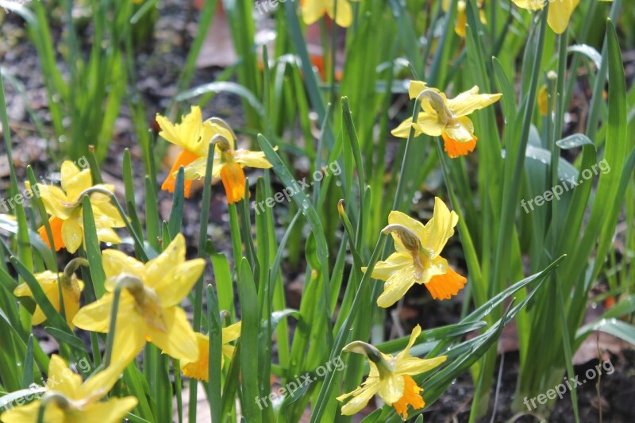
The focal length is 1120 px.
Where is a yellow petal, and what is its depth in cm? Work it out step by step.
Location: (471, 101)
Edges: (448, 107), (502, 94)
Size in pixels = sqrt((502 - 448)**2 + (107 - 94)**2) = 56 px
Real size ~ 3.7 cm
Depth = focal length * real size / size in pixels = 1120 * 3.7 / 56 = 74.0 cm
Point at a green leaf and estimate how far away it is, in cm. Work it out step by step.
Location: (249, 343)
Edges: (246, 259), (251, 421)
Size in pixels = sqrt((251 - 246)**2 + (421 - 259)**2) = 162 px
Real size ~ 10.1 cm
Depth = focal length * real size / size in pixels = 1120 * 10.1 / 162 = 69.8 cm
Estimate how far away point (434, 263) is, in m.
0.703
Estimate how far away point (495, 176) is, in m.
0.890
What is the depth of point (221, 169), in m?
0.761
